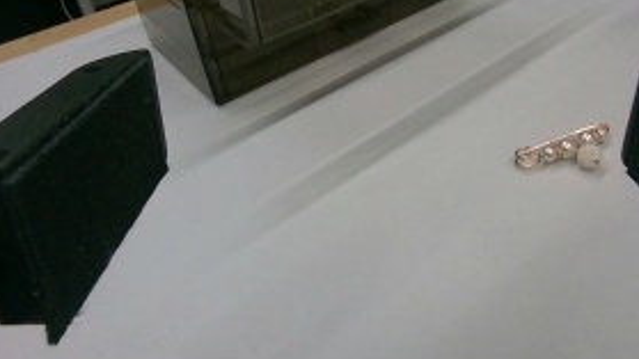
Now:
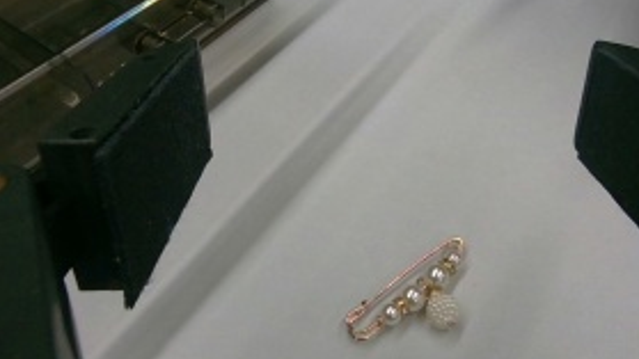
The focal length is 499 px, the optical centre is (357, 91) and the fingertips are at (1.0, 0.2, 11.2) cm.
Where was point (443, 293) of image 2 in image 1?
[591, 148]
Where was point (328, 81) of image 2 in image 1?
[504, 39]
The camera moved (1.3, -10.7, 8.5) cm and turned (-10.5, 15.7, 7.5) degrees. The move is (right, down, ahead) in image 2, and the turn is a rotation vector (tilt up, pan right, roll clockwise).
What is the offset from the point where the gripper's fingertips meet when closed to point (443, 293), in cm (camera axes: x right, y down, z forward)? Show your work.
Match in image 1: (591, 148)
Lens distortion: small
With the camera's turn undone = (591, 148) rotated by (10.5, -15.7, -7.5) degrees = (439, 35)
Shift in y = 35 − 293 = -258 px
Pixels from centre = 35 − 91 = -56 px
Depth = (focal length × move down − pixels from centre × move ahead) / shift = (499 × (-10.7) − (-56) × 8.5) / (-258) = (-5339.3 − (-476)) / (-258) = -4863.3 / (-258) = 18.9 cm
Right of the camera = (x − centre x) × depth / focal length = (443 − 357) × 18.9 / 499 = 3.3 cm
Down from the camera = (y − centre y) × depth / focal length = (293 − 91) × 18.9 / 499 = 7.7 cm
From the fingertips = (right, down, depth) − fingertips = (3.3, 7.7, 18.9) − (1.0, 0.2, 11.2) = (2.3, 7.5, 7.7) cm
Would closing now pinch that exact spot? no
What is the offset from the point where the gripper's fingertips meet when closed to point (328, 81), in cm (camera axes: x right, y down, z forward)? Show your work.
Match in image 1: (504, 39)
Lens distortion: small
With the camera's turn undone = (504, 39) rotated by (10.5, -15.7, -7.5) degrees = (352, -63)
Shift in y = -63 − 81 = -144 px
Pixels from centre = -63 − 91 = -154 px
Depth = (focal length × move down − pixels from centre × move ahead) / shift = (499 × (-10.7) − (-154) × 8.5) / (-144) = (-5339.3 − (-1309)) / (-144) = -4030.3 / (-144) = 28.0 cm
Right of the camera = (x − centre x) × depth / focal length = (328 − 357) × 28.0 / 499 = -1.6 cm
Down from the camera = (y − centre y) × depth / focal length = (81 − 91) × 28.0 / 499 = -0.6 cm
From the fingertips = (right, down, depth) − fingertips = (-1.6, -0.6, 28.0) − (1.0, 0.2, 11.2) = (-2.6, -0.8, 16.8) cm
Would closing now pinch that exact spot? no
